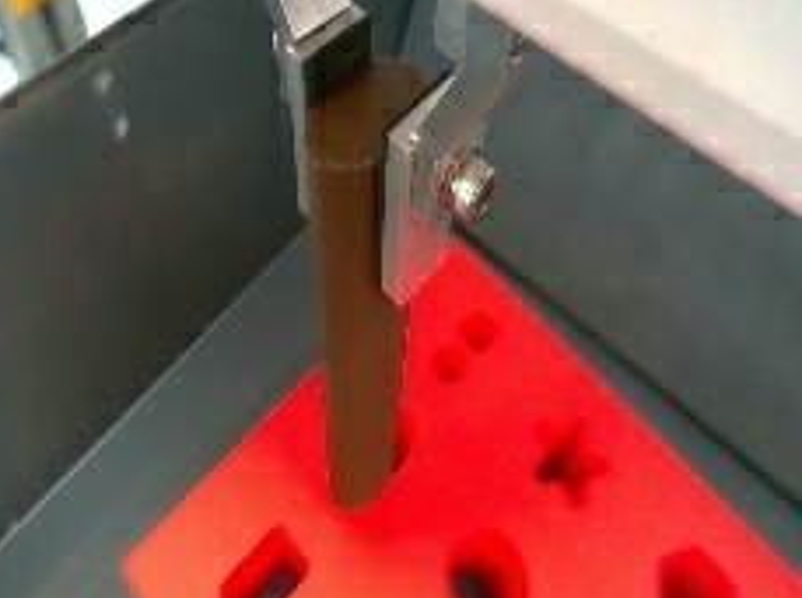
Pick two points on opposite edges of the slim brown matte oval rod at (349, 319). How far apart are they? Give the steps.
Actual span: about 14.5 cm
Edge pixels: (337, 501), (366, 68)
Span in the image = sqrt((366 - 337)^2 + (501 - 68)^2) = 434 px
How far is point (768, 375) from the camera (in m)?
0.314
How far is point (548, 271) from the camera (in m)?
0.376
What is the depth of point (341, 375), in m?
0.172
